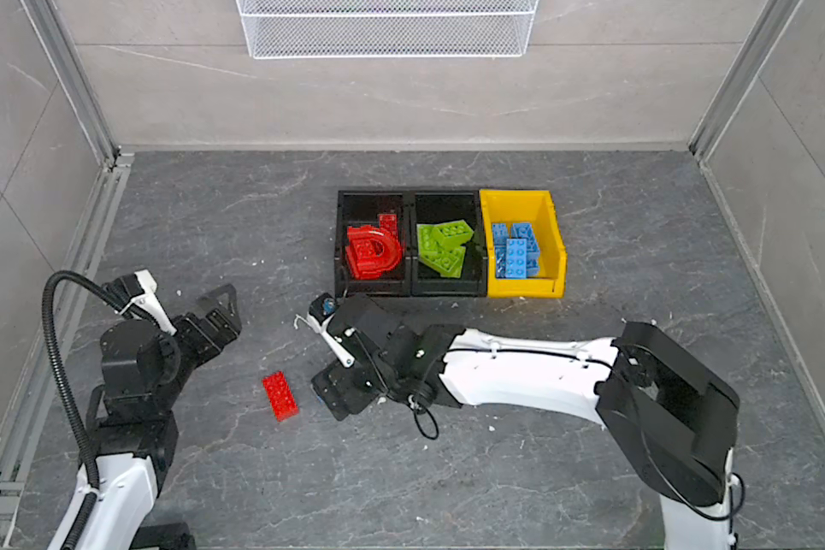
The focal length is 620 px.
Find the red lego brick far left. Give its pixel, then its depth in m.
(281, 398), 0.894 m
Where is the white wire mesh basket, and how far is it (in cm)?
(474, 4), 90.3 cm
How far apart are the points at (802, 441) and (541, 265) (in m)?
0.431
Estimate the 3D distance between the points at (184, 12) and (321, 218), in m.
0.420
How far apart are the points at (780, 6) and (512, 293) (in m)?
0.633
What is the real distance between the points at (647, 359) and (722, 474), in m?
0.100
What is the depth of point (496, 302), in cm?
100.8
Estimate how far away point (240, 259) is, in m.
1.062
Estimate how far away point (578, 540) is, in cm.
79.4
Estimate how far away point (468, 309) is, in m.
1.009
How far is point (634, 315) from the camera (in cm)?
100.2
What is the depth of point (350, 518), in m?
0.807
